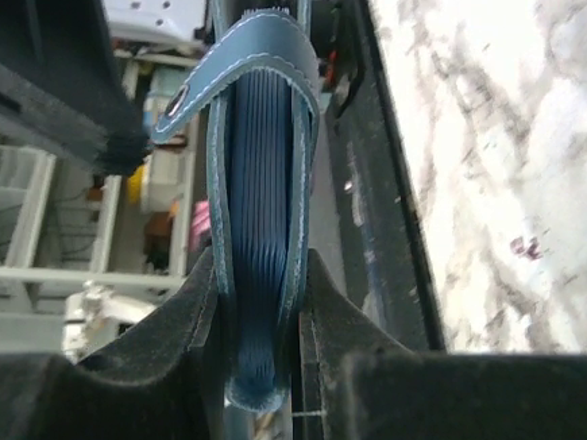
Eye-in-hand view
**Where along the depth axis is pixel column 254, row 381, counting from the camera? Use cm. Roughly is fine.**
roughly 11 centimetres

**Where along the depth axis is pixel column 19, row 294, counting from the camera? Use cm. Roughly is fine.**
roughly 227 centimetres

**Where along the depth axis is pixel column 128, row 216, counting from the camera? Use cm. Roughly is fine.**
roughly 249 centimetres

**Where along the depth axis is pixel column 470, row 64, counting from the camera? Use cm. Roughly is fine.**
roughly 31 centimetres

**Where along the depth axis is pixel column 244, row 280, counting from the camera? Use cm. Roughly is fine.**
roughly 11 centimetres

**Where along the depth axis is pixel column 458, row 126, counting from the camera? Use cm. Roughly is fine.**
roughly 32 centimetres

